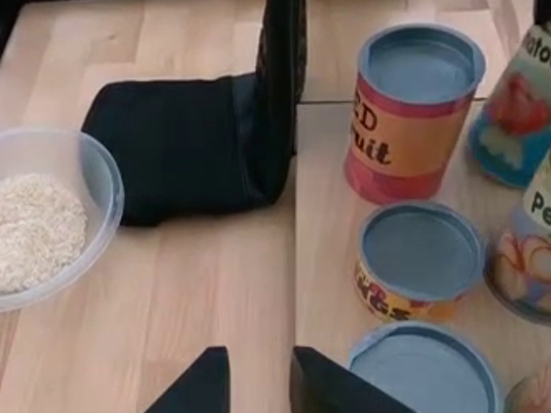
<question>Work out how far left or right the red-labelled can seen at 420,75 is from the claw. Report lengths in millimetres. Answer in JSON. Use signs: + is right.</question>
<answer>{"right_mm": 101}</answer>
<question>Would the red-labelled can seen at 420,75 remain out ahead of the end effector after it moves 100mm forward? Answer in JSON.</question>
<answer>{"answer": true}</answer>
